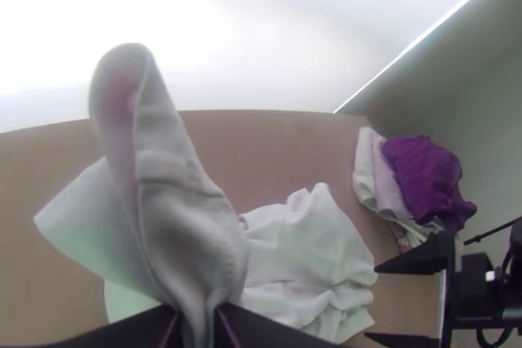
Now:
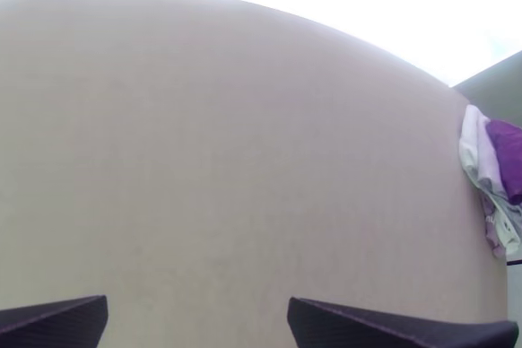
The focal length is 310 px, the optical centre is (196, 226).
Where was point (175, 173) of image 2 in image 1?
[32, 338]
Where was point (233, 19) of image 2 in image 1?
[67, 151]
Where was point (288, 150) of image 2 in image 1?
hidden
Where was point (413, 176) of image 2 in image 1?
hidden
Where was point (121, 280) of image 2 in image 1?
out of view
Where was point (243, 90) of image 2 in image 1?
hidden
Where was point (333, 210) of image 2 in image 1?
hidden
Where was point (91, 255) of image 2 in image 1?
out of view
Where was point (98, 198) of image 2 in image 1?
out of view
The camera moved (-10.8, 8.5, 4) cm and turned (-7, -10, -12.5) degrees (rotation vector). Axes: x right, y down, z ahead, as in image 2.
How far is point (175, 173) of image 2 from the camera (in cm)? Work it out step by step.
In image 1: (32, 338)
Lens distortion: too large to triangulate
Estimated depth ≈ 24.4 cm
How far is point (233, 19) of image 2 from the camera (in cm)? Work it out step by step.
In image 1: (67, 151)
Lens distortion: too large to triangulate
Estimated depth ≈ 29.5 cm
